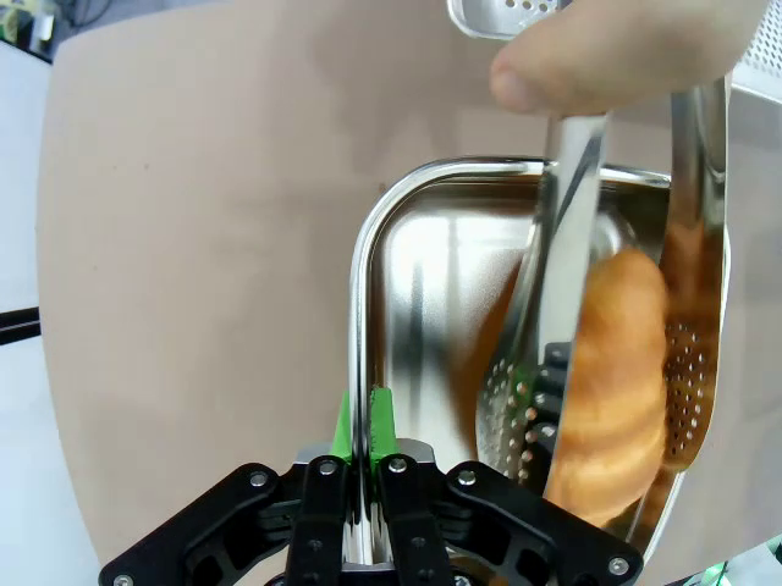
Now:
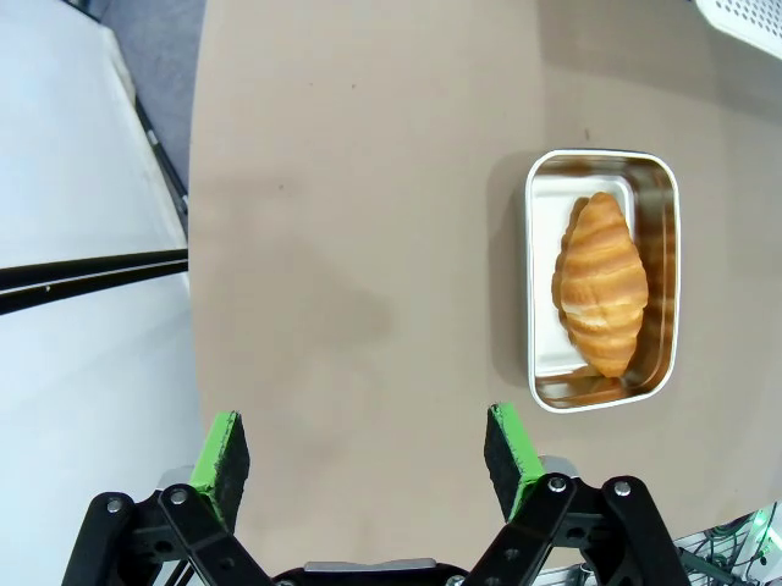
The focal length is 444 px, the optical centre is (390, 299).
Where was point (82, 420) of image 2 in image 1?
[24, 453]
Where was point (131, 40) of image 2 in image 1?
hidden
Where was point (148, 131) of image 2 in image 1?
hidden
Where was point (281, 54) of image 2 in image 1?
[94, 142]
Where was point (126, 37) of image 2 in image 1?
hidden
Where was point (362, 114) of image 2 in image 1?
[153, 194]
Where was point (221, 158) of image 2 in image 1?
[55, 242]
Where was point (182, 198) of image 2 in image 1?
hidden
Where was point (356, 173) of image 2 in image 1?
[149, 253]
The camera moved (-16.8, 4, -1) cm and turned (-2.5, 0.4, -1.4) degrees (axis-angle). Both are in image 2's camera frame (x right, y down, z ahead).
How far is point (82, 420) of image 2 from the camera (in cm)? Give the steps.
In image 1: (24, 453)
Lens distortion: too large to triangulate
Estimated depth ≈ 59.7 cm
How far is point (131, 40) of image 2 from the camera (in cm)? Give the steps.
In image 1: hidden, so can't triangulate
Estimated depth ≈ 111.3 cm
